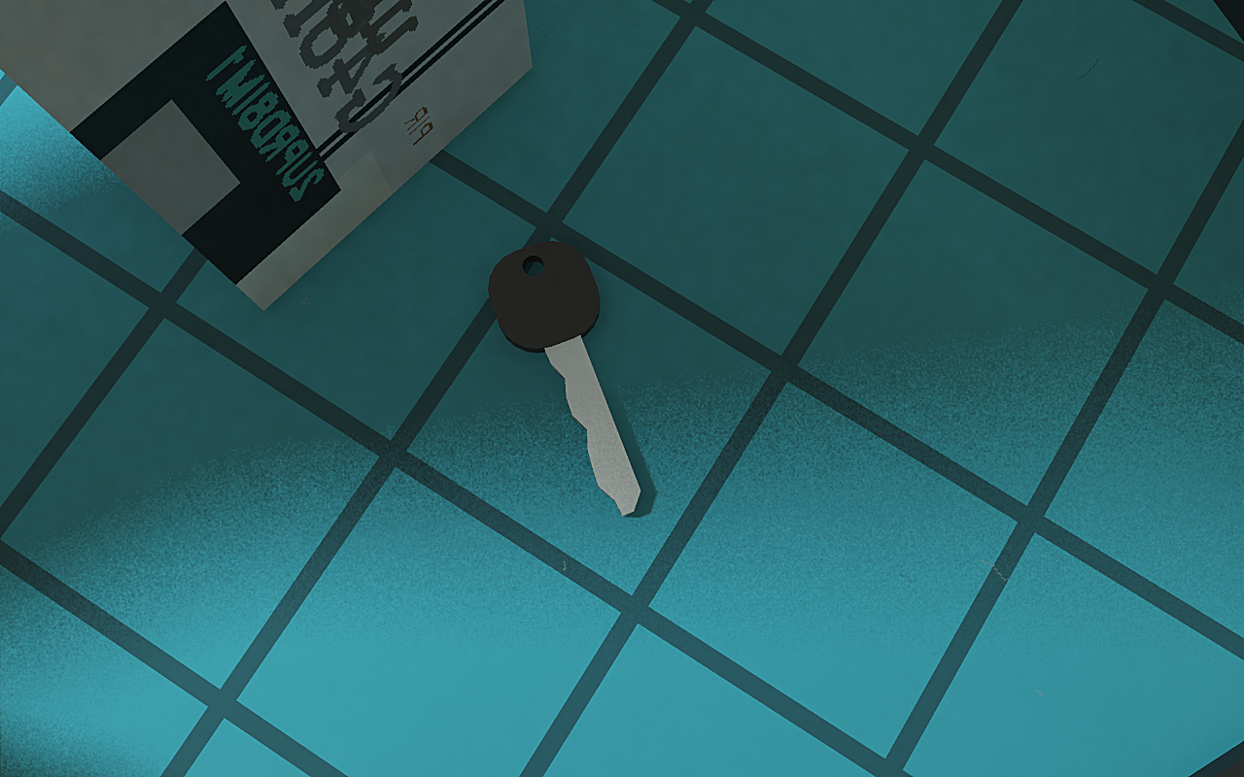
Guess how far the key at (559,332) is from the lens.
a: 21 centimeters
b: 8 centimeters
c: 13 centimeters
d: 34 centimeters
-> a
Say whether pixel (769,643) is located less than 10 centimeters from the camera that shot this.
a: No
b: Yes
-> a
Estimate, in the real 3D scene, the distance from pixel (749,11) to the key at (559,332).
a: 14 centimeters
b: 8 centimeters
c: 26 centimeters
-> b
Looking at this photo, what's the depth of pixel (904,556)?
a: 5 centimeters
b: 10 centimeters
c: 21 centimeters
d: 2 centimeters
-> c
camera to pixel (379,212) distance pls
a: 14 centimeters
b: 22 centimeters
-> b
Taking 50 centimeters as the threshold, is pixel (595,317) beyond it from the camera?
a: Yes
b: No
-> b
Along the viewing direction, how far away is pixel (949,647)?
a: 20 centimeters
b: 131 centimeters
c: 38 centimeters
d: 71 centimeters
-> a
